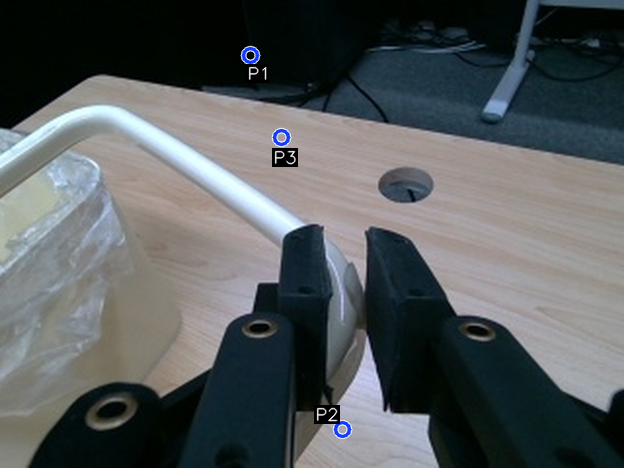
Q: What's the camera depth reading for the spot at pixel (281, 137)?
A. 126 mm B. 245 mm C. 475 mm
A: C.
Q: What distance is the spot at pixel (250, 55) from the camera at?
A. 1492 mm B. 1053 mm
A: A.
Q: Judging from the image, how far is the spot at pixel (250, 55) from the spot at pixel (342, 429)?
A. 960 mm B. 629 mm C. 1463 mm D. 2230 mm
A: C.
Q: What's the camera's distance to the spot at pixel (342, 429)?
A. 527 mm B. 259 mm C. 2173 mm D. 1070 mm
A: B.
